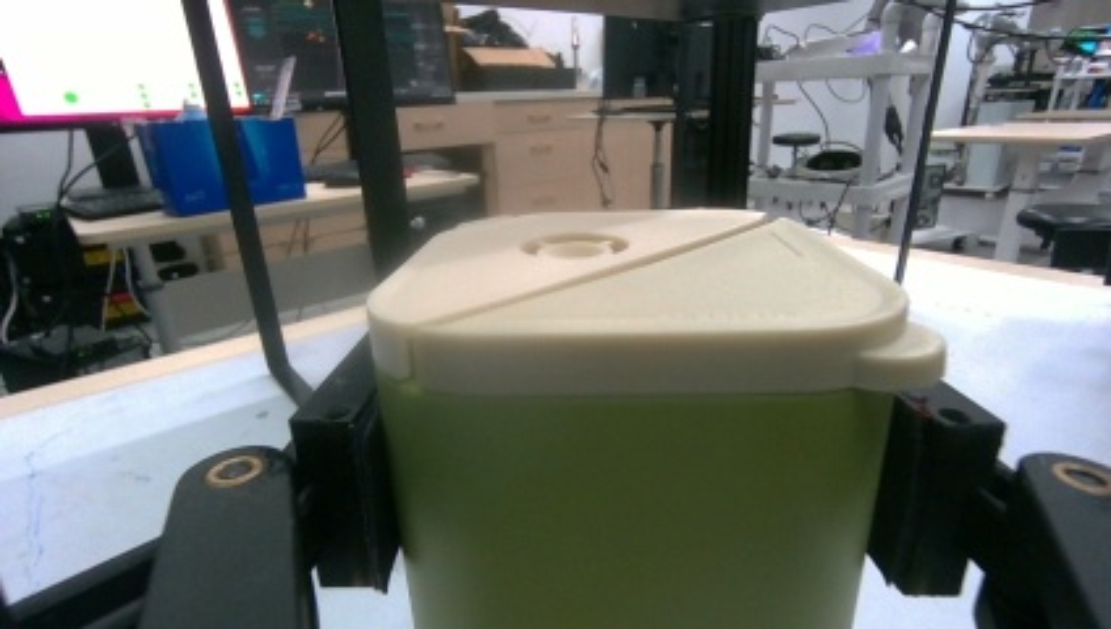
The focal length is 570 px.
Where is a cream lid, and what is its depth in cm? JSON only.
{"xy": [659, 302], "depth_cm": 5.0}
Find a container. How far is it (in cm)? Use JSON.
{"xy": [643, 362], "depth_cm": 4.5}
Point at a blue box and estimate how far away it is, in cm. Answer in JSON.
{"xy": [179, 148], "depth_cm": 100.4}
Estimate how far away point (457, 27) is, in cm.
278.4
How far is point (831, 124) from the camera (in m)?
3.517
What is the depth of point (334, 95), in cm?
146.3
